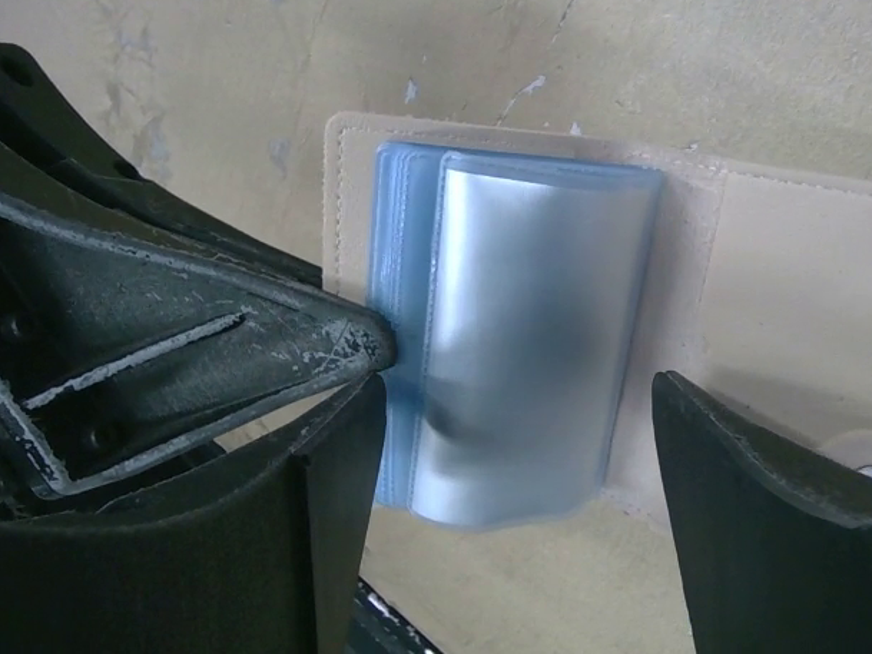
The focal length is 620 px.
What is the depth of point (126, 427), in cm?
14.7
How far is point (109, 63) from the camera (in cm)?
34.7
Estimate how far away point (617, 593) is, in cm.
21.7
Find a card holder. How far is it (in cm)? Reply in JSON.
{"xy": [510, 239], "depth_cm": 13.2}
